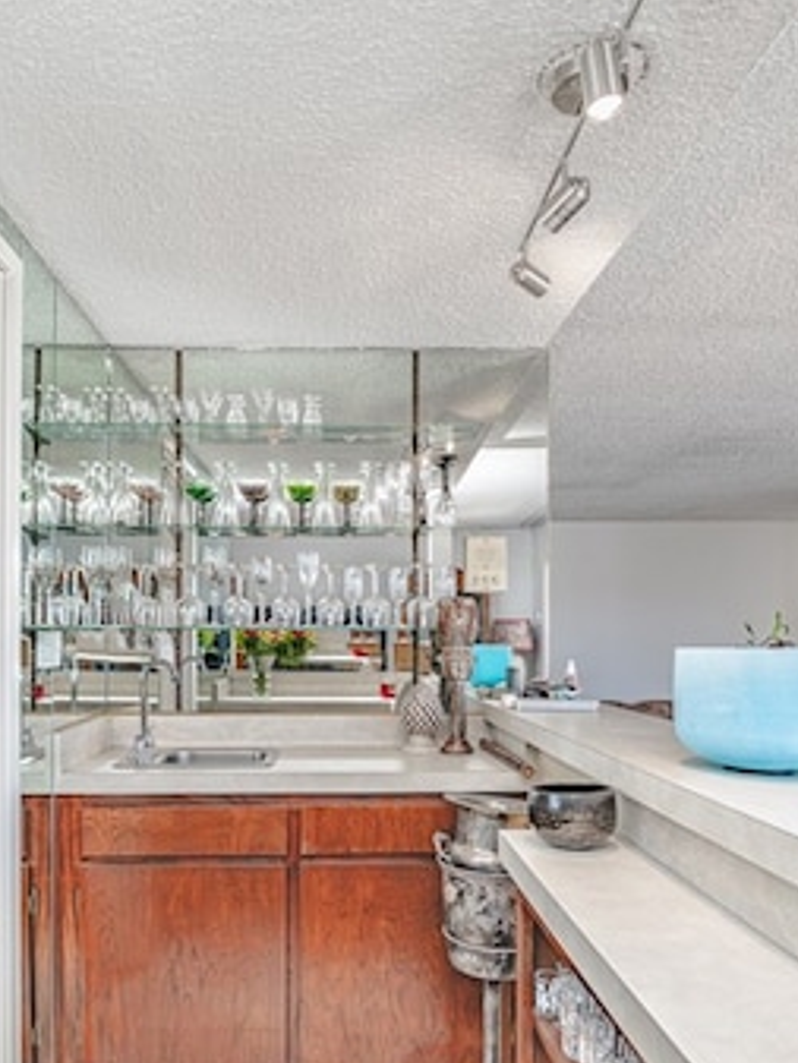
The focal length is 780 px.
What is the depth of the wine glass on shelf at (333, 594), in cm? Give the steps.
Edge pixels: (324, 561), (323, 628)
True size: about 26.0 cm
Size in the image = sqrt((324 - 323)^2 + (628 - 561)^2) = 67 px
Distance = focal length * true size / size in the image = 780 * 26.0 / 67 = 302.7 cm
